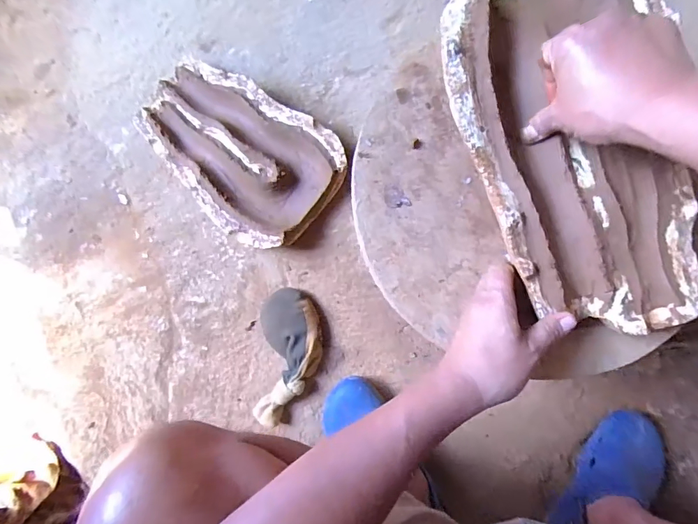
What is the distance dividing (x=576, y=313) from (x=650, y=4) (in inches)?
12.25

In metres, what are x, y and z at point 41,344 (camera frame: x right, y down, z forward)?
(-0.530, 0.142, 0.714)

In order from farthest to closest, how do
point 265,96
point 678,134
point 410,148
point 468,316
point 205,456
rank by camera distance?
point 265,96, point 410,148, point 468,316, point 205,456, point 678,134

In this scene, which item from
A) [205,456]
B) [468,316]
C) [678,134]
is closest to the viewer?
[678,134]

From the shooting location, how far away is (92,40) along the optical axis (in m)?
0.746

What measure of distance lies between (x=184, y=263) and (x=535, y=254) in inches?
22.54

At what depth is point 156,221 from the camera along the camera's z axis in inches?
28.80

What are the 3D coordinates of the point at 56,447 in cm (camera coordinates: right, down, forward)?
(-48.7, 30.9, 69.1)

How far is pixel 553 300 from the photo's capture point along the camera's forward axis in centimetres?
38.5

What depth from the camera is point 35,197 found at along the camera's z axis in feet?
2.399

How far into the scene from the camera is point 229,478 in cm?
31.1

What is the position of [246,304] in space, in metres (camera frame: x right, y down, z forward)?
(-0.177, 0.074, 0.716)

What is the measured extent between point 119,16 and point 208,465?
804 mm

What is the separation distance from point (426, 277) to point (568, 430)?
45.6 cm

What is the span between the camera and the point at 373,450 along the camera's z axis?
0.298 meters

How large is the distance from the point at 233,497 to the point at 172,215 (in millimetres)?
545

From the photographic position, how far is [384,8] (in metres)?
0.759

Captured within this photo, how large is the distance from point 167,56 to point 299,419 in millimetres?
688

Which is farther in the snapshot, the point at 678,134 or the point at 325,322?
the point at 325,322

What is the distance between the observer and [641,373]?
0.697m

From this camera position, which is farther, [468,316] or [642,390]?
[642,390]

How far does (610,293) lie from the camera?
381mm

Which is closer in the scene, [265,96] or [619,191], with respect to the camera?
[619,191]
